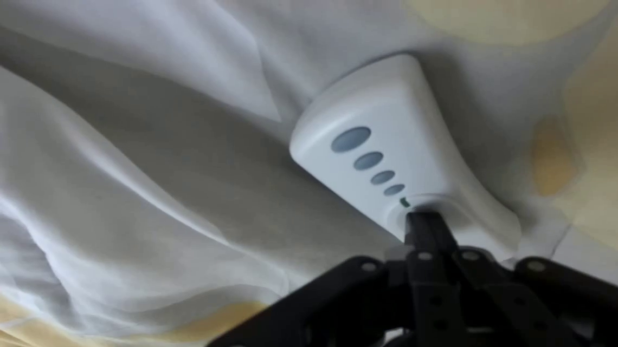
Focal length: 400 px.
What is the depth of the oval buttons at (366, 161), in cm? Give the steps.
Physical size ≈ 1.2 cm
Opposite edges: (354, 167), (382, 154)
Apparent size = √((382 - 354)² + (167 - 154)²) = 31 px
Depth = focal length × physical size / apparent size = 400 × 1.2 / 31 = 15.5 cm
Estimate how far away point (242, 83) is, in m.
0.16
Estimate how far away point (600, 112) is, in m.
0.16
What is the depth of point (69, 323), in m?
0.19
